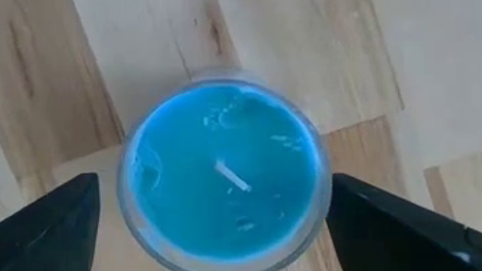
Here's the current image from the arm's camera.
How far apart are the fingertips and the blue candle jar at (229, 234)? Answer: 1.4 centimeters
